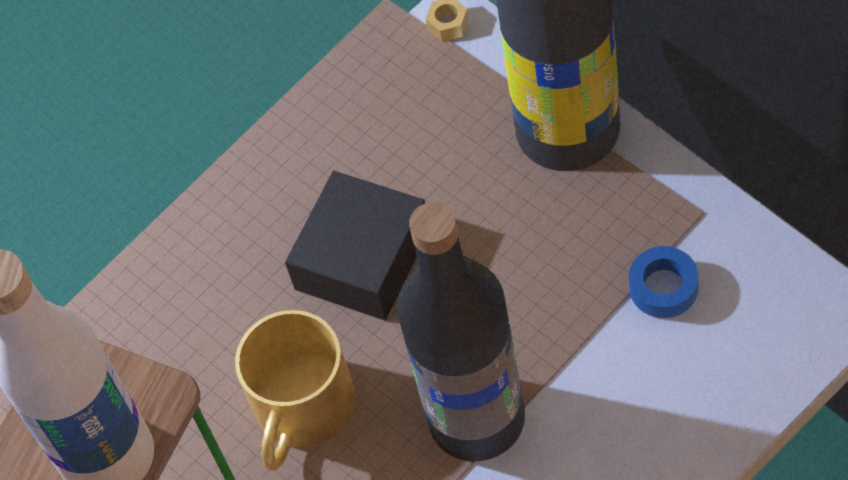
Checking: how far is the bottle seen at (459,343) from my camera right now?
[A] 1.40m
[B] 0.46m
[C] 0.81m
=> [A] 1.40m
Let me know whether pixel (372,219) is farther from the camera than 2.7m.
[A] No
[B] Yes
=> [A] No
How far does the camera sit from pixel (400,92)?
[A] 7.53m
[B] 3.62m
[C] 1.74m
=> [C] 1.74m
I need to know: is pixel (723,383) over 1m from the camera?
[A] No
[B] Yes
=> [B] Yes
